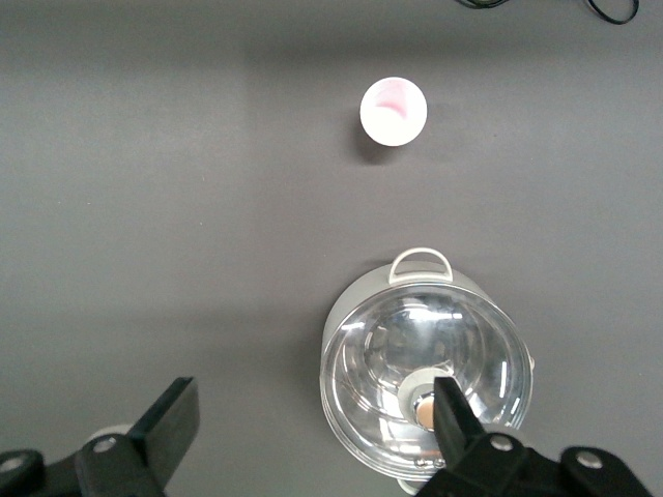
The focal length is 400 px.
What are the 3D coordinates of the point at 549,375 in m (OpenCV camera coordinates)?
(0.315, 0.183, 0.582)

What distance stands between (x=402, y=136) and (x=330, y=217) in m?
0.15

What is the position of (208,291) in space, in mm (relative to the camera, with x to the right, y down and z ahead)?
(-181, 60, 577)

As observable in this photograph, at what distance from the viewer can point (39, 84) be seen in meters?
0.54

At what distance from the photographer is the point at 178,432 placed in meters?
0.13

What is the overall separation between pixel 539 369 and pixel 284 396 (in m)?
0.38

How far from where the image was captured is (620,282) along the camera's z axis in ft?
1.83

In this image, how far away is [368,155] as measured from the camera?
0.55 meters

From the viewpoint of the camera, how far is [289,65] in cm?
53.1

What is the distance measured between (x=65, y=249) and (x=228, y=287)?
0.24 meters

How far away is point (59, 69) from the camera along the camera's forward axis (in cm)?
53.9

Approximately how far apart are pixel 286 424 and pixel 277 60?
52.1 cm

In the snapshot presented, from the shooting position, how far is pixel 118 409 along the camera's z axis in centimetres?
60.7

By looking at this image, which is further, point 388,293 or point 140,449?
point 388,293

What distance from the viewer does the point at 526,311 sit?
0.57 metres

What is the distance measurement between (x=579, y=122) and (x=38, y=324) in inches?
32.27

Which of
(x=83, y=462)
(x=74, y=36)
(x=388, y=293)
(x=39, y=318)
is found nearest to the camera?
(x=83, y=462)

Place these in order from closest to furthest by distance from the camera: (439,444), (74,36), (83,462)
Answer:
(83,462) → (439,444) → (74,36)

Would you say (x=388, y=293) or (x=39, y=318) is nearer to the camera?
(x=388, y=293)

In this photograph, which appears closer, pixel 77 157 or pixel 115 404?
pixel 77 157

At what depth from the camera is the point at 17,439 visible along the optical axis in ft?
2.02

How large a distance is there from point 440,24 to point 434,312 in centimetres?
37.7

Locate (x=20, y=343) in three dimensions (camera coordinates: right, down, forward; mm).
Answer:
(-471, 140, 595)
